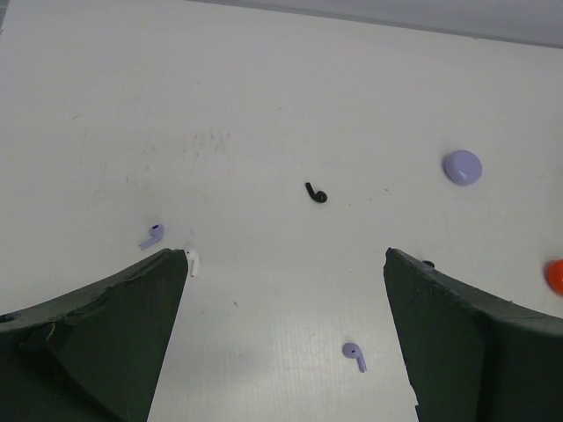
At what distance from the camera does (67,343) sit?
0.237 ft

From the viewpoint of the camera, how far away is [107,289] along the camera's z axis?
96 mm

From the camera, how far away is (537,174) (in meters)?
0.498

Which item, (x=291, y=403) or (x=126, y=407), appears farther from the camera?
(x=291, y=403)

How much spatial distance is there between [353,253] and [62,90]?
40.1 cm

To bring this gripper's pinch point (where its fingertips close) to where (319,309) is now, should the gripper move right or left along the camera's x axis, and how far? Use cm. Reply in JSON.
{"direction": "right", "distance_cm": 4.1}

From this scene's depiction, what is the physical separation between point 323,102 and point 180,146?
20.1 centimetres

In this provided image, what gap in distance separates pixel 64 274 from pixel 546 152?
2.173ft

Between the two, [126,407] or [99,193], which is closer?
[126,407]

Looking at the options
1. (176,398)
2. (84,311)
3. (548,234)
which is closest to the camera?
(84,311)

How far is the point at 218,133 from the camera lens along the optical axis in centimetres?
42.9

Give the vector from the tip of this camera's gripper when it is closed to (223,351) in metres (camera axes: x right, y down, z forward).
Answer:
(-0.059, 0.120, 0.197)

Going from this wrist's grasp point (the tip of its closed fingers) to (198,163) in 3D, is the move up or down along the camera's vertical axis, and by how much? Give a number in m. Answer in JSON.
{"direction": "up", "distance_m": 0.078}

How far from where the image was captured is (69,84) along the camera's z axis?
0.417m

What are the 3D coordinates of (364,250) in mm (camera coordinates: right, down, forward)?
(98, 42, 410)

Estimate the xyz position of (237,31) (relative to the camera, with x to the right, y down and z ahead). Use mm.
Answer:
(-64, -262, 490)

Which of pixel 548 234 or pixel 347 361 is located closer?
pixel 347 361

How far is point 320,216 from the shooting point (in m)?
0.415

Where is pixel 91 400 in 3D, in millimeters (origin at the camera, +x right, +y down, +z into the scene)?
(-45, 44, 81)

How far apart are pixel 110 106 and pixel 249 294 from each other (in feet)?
0.924

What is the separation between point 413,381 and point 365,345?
27.8 cm

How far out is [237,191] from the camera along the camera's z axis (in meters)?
0.407

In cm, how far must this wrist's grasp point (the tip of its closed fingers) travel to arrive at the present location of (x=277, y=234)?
24.9

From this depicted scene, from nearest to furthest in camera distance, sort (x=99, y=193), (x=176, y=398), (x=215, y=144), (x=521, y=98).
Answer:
(x=176, y=398)
(x=99, y=193)
(x=215, y=144)
(x=521, y=98)

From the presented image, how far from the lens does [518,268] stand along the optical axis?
17.31 inches

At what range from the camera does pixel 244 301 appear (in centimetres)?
36.6

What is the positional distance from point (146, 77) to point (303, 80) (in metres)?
0.209
